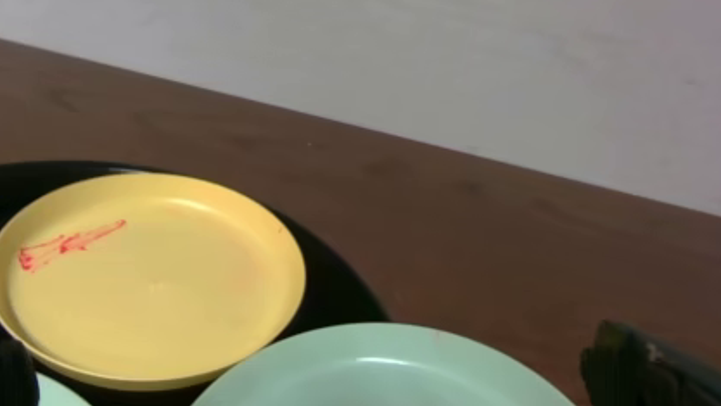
Estimate, in the real 3D scene, the distance from the point at <695, 2> to the point at <151, 285>.
About 0.528 m.
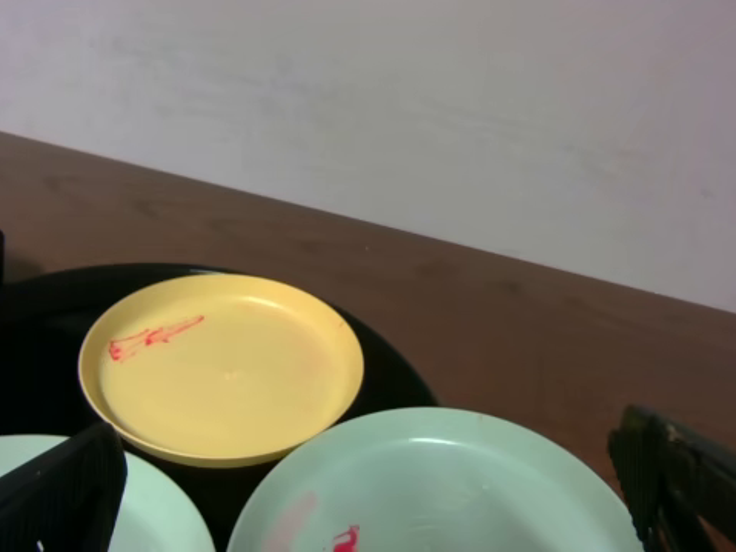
Estimate, in the real 3D scene, the distance from the point at <346, 71> to the point at <463, 45>.
About 0.127 m.
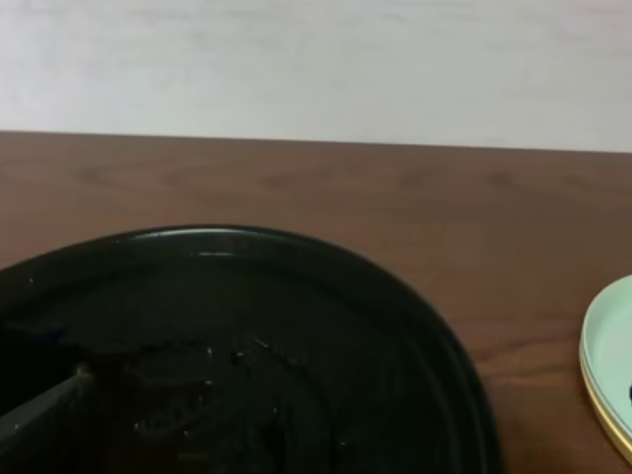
Estimate, in the real 3D scene, the distance from the point at <453, 297> to the point at <521, 135>.
About 0.288 m.
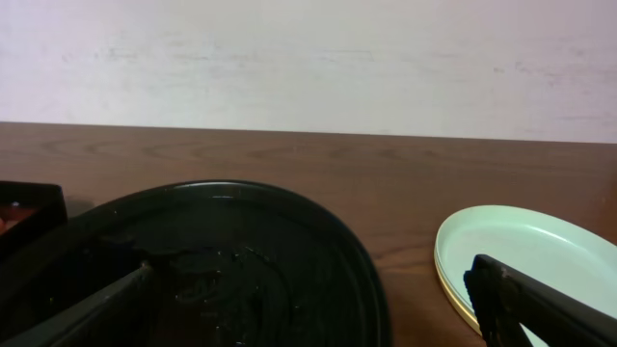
Estimate, in the real 3D scene, the distance from the point at <308, 42> to the point at <317, 290>.
About 0.411 m.
